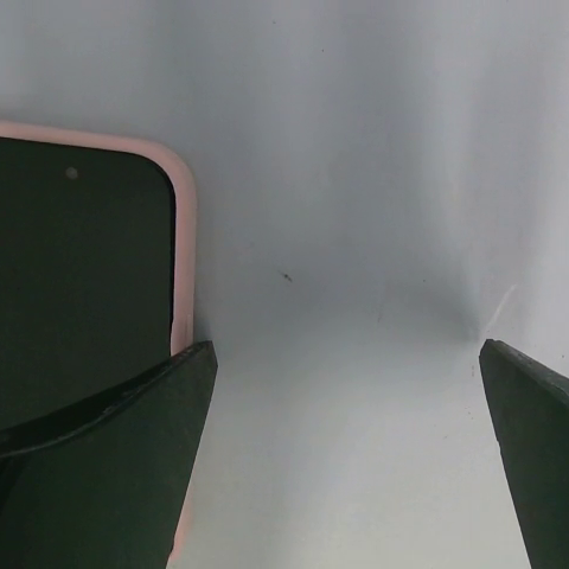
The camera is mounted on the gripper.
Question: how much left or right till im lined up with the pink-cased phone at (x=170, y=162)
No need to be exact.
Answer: Left: 5 cm

